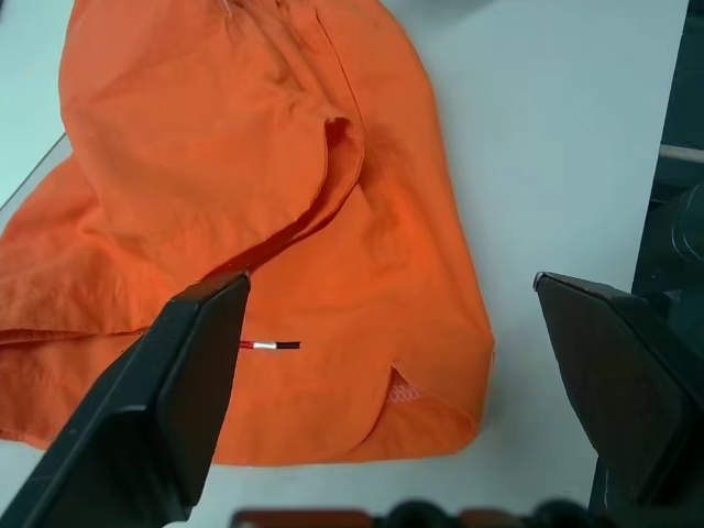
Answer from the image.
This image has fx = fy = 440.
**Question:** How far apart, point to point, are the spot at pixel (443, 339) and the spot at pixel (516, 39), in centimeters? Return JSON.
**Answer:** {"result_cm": 19.2}

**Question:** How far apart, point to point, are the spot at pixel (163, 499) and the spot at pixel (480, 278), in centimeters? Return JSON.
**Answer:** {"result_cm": 15.3}

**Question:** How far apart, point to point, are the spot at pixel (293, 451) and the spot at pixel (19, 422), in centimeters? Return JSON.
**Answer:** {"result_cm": 13.4}

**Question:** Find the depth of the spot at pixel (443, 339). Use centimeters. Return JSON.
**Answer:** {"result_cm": 16.9}

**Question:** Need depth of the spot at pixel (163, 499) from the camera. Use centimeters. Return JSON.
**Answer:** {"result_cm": 6.6}

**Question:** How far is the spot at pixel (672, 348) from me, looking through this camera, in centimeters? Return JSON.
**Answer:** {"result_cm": 6.4}

